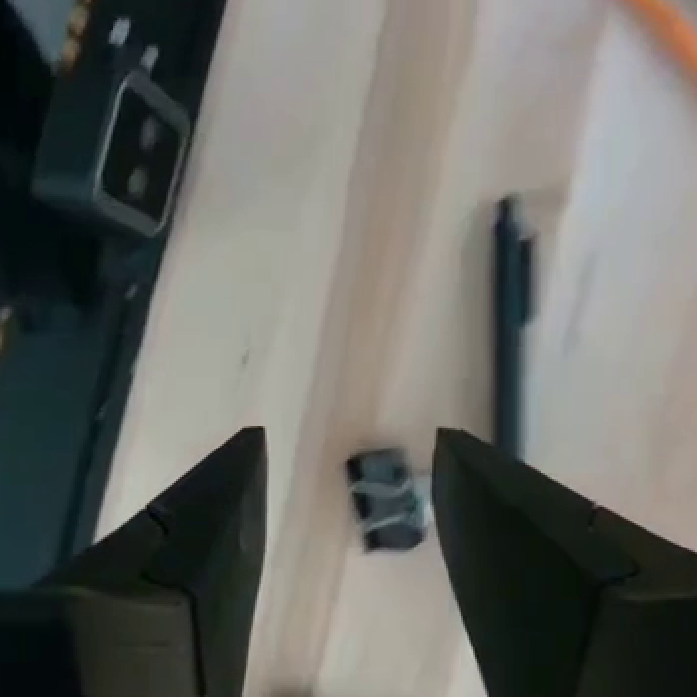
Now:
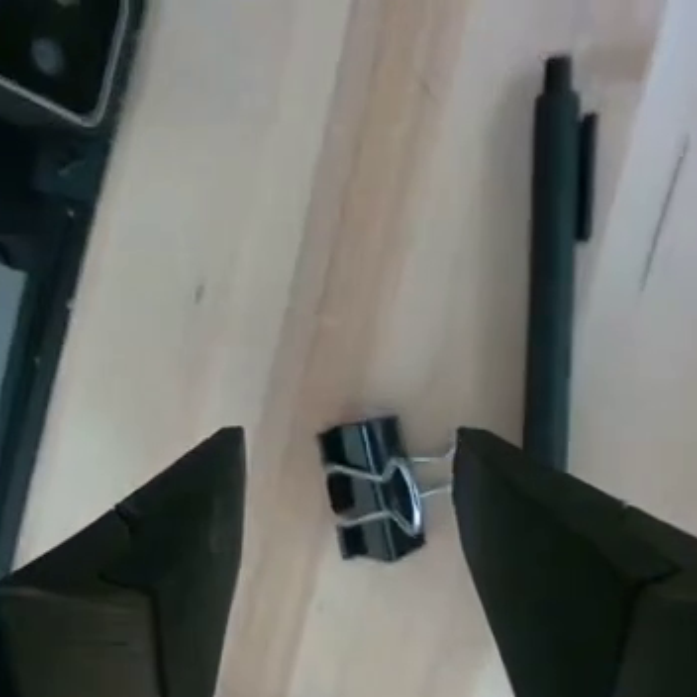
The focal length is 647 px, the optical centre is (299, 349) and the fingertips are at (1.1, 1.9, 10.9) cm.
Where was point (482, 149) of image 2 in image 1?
[456, 256]
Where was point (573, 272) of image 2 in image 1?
[521, 343]
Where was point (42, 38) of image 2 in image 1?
[134, 170]
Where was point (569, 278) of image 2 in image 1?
[519, 347]
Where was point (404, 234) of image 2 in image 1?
[402, 315]
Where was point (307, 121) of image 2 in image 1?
[327, 231]
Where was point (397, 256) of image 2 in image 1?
[397, 330]
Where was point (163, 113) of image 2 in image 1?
[210, 218]
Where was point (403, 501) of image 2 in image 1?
[409, 504]
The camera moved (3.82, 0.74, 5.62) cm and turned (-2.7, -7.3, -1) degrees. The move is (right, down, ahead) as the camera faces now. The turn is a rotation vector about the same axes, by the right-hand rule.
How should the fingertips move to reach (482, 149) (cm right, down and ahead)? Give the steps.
Same point in image 1: (456, 256)
Lens distortion: small
Without the rotation = (456, 256) rotated by (2.7, 7.3, 1) degrees = (550, 224)
Disparity in y = 224 - 149 = 75 px
Pixels from centre = 224 - 349 = -125 px
Depth = (focal length * move down - pixels from centre * move ahead) / disparity = (647 * 0.74 - (-125) * 5.62) / 75 = (478.78 - (-702.5)) / 75 = 1181.28 / 75 = 15.8 cm
Right of the camera = (x - centre x) * depth / focal length = (482 - 299) * 15.8 / 647 = 4.5 cm
Down from the camera = (y - centre y) * depth / focal length = (149 - 349) * 15.8 / 647 = -4.9 cm
Offset = (right, down, depth) - fingertips = (4.5, -4.9, 15.8) - (1.1, 1.9, 10.9) = (3.4, -6.8, 4.9) cm
Would closing now pinch that exact spot? no
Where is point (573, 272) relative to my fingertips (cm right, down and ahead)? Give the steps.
Same point in image 1: (521, 343)
Lens distortion: small
Without the rotation = (521, 343) rotated by (2.7, 7.3, 1) degrees = (619, 316)
Disparity in x = 619 - 573 = 46 px
Pixels from centre = 619 - 299 = 320 px
Depth = (focal length * move right - pixels from centre * move ahead) / disparity = (647 * 3.82 - 320 * 5.62) / 46 = (2471.54 - 1798.4) / 46 = 673.14 / 46 = 14.6 cm
Right of the camera = (x - centre x) * depth / focal length = (573 - 299) * 14.6 / 647 = 6.2 cm
Down from the camera = (y - centre y) * depth / focal length = (272 - 349) * 14.6 / 647 = -1.7 cm
Offset = (right, down, depth) - fingertips = (6.2, -1.7, 14.6) - (1.1, 1.9, 10.9) = (5.1, -3.6, 3.7) cm
Would closing now pinch that exact spot? no
